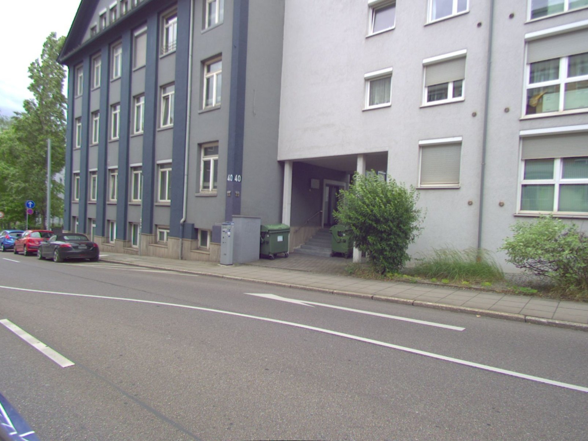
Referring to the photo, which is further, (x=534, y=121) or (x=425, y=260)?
(x=425, y=260)

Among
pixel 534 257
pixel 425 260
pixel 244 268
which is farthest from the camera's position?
pixel 244 268

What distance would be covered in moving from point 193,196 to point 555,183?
13682 mm

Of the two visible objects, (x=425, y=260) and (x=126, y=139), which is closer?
(x=425, y=260)

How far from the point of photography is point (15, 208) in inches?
1546

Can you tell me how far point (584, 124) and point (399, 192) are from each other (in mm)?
4984

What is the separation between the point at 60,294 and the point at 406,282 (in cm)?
867

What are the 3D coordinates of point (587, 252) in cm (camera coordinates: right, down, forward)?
(620, 66, 785)

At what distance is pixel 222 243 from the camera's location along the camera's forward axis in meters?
14.3

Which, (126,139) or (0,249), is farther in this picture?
(0,249)

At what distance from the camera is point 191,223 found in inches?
669

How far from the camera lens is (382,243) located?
1064 cm

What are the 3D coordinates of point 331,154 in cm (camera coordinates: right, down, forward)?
(153, -261, 1502)

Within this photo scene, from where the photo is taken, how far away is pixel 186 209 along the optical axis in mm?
17255

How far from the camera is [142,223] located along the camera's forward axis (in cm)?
1958

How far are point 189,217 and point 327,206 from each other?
25.5ft

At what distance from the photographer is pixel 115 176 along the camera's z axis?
23.0 m

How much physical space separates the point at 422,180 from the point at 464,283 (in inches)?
168

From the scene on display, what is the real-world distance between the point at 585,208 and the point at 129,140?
830 inches

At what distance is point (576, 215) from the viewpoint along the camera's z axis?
985 centimetres

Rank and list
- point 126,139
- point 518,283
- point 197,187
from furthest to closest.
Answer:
1. point 126,139
2. point 197,187
3. point 518,283

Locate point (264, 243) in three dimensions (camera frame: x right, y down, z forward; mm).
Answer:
(-1270, 949, 15398)

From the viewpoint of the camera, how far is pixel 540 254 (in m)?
8.20
